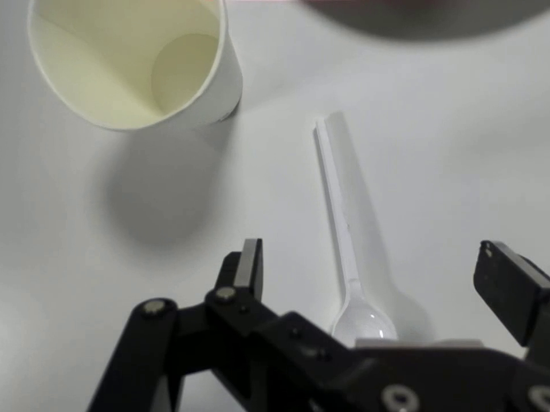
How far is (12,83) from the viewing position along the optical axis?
251 millimetres

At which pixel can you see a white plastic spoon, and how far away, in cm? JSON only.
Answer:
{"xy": [337, 218], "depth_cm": 23.3}

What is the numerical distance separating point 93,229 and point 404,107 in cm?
20.4

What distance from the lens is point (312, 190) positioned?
0.233 meters

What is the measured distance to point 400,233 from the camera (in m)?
0.229

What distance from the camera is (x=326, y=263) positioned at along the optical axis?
23.6 centimetres

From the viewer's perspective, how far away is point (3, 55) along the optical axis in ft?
0.823

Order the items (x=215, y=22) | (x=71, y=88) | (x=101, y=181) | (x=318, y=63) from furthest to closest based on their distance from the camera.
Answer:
(x=101, y=181)
(x=318, y=63)
(x=215, y=22)
(x=71, y=88)

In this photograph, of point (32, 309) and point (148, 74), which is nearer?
point (148, 74)

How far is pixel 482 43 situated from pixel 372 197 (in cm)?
10.5

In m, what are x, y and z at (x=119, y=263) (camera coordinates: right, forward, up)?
(-0.098, 0.251, -0.036)

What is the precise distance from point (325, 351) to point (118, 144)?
206 millimetres

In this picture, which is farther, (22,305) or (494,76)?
(22,305)

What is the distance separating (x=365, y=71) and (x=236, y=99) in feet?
0.250

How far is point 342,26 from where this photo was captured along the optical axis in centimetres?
22.4

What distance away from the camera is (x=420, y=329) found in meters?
0.232

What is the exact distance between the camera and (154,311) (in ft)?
0.352

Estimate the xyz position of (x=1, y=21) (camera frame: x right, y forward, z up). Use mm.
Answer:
(-169, 250, 114)
